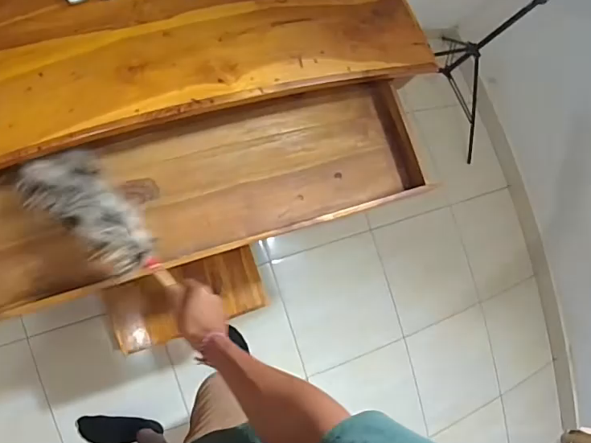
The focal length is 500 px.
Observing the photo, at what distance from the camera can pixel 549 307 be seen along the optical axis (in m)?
2.026

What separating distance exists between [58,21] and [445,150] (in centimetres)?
166.3

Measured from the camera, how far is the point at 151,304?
41.52 inches

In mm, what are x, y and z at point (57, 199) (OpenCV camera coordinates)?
(-402, -44, 775)

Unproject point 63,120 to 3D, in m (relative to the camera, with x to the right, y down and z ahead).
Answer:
(-0.386, -0.181, 0.766)

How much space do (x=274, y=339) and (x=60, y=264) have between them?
2.852ft

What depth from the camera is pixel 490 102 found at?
2018 mm

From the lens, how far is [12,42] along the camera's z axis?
0.758 m

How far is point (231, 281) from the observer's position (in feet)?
3.847

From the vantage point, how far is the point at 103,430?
130.9 centimetres

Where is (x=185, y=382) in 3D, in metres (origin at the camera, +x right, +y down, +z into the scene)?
(-0.328, 0.492, 1.426)

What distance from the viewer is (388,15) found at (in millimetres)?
1061

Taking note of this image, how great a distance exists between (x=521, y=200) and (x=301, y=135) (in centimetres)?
145.2

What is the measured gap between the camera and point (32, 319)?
51.88 inches

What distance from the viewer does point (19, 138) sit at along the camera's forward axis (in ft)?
2.396

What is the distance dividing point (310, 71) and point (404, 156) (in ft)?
0.989

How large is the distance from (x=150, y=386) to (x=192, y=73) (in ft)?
3.064

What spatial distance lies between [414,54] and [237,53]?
41.6 cm
